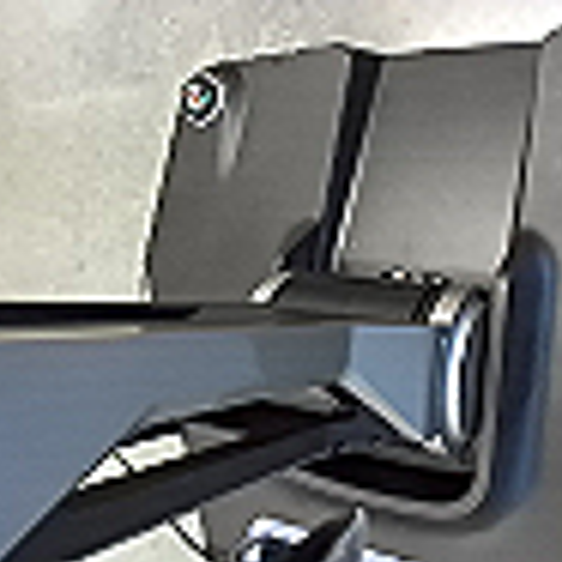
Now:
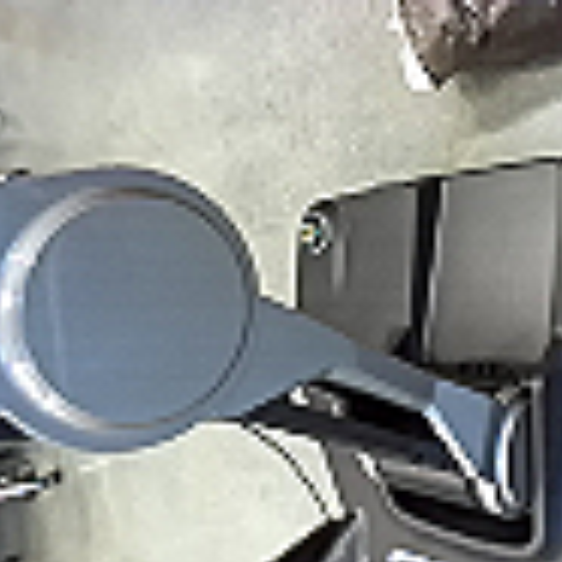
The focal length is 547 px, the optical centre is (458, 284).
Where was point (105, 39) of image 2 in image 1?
out of view
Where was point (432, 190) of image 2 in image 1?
[370, 62]
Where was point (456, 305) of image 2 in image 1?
[385, 204]
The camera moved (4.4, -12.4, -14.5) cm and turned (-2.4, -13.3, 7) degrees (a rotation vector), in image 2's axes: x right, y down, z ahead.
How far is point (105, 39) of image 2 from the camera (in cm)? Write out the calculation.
Same point in image 1: out of view, so can't triangulate
Estimated depth ≈ 167.3 cm
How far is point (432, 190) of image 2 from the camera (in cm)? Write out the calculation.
Same point in image 1: (370, 62)
Lens distortion: small
With the camera's turn undone = (370, 62) rotated by (2.4, 13.3, -7) degrees = (469, 43)
Shift in y = 43 − 190 = -147 px
Pixels from centre = 43 − 284 = -241 px
Depth = (focal length × move down − pixels from centre × move ahead) / shift = (547 × (-12.4) − (-241) × (-14.5)) / (-147) = (-6782.8 − 3494.5) / (-147) = -10277.3 / (-147) = 69.9 cm
